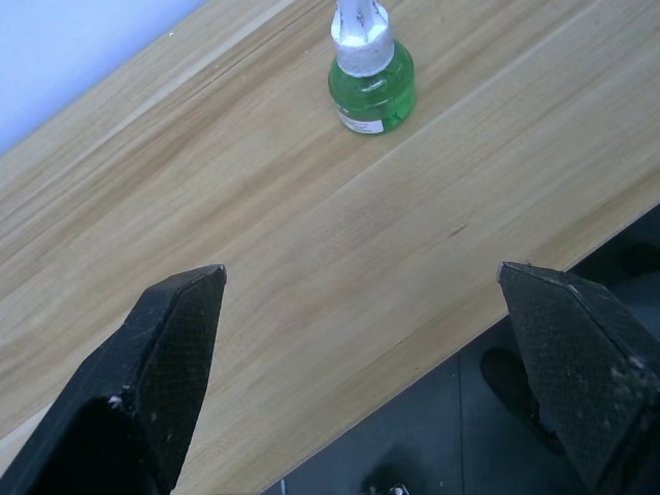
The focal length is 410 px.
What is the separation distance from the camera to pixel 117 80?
30.5 centimetres

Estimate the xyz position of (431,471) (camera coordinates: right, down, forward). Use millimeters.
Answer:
(203, 453, 808)

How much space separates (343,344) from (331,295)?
2.6 cm

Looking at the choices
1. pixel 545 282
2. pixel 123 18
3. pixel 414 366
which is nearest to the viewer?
pixel 545 282

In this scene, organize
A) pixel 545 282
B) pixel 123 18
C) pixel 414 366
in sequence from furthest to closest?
pixel 123 18, pixel 414 366, pixel 545 282

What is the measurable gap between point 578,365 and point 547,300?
0.014 meters

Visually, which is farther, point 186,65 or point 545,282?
point 186,65

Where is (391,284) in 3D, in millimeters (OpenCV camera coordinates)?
(31, 20, 210)

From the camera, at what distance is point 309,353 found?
0.211m

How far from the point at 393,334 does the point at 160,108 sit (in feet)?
0.736

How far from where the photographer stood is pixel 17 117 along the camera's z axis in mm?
271

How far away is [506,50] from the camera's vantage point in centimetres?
23.0

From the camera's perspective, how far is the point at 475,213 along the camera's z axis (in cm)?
20.9

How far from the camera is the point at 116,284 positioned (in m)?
0.249

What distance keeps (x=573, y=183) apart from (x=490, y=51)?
91 millimetres

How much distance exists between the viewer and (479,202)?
0.210 m

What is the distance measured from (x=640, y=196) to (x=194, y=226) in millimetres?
240

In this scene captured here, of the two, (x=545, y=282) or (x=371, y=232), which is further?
(x=371, y=232)

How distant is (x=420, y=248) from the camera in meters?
0.211

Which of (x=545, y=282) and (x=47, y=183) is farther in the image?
(x=47, y=183)

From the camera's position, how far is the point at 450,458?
2.645ft

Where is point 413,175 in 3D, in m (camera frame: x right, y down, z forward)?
(0.045, -0.038, 0.222)

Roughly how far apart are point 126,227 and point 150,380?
0.751 feet
